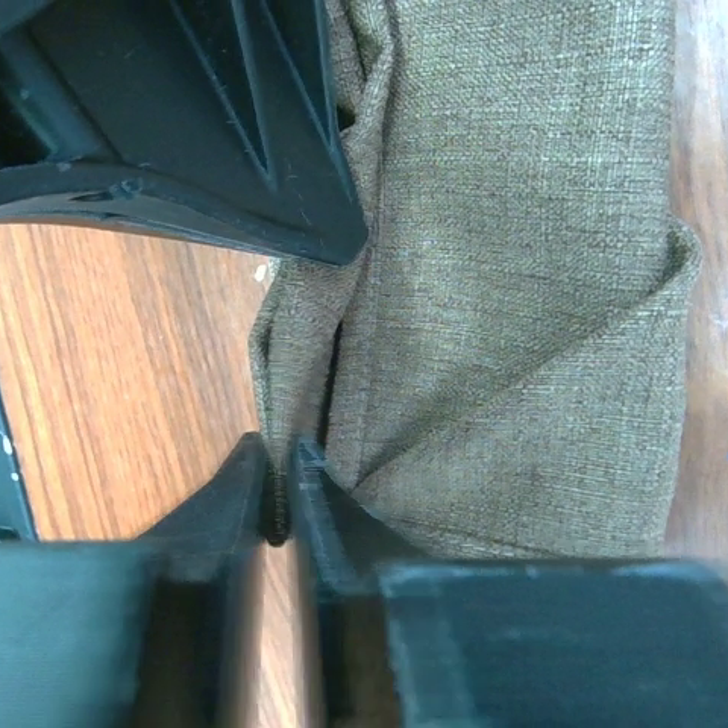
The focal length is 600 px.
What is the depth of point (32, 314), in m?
0.257
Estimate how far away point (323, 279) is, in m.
0.145
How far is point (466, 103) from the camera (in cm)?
13.6
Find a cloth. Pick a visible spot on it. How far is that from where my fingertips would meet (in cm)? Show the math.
Where the fingertips would meet: pixel (274, 445), depth ≈ 14.9 cm
Cloth: pixel (496, 348), depth ≈ 14.5 cm
Forward = object depth - fingertip depth = 14.5 - 14.9 = -0.4 cm
Right of the fingertips ≈ 5.4 cm
Down from the fingertips ≈ -2.4 cm
Total distance = √(forward² + right² + down²) = √((-0.4)² + 5.4² + (-2.4)²) = 5.9 cm
